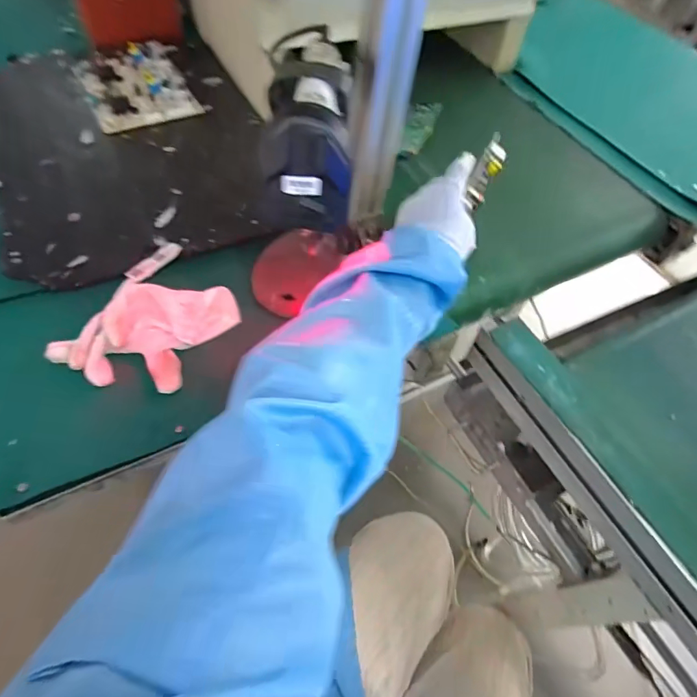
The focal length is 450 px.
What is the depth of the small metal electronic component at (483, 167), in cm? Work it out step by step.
Edges: (497, 132), (472, 213)
Real size ≈ 9.6 cm
Size in the image = sqrt((497 - 472)^2 + (213 - 132)^2) = 85 px
Distance from the camera = focal length * real size / size in the image = 450 * 9.6 / 85 = 50.8 cm
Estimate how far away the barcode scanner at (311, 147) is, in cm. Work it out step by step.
Edges: (315, 40), (312, 229)
Real size ≈ 14.7 cm
Size in the image = sqrt((315 - 312)^2 + (229 - 40)^2) = 189 px
Distance from the camera = focal length * real size / size in the image = 450 * 14.7 / 189 = 35.0 cm
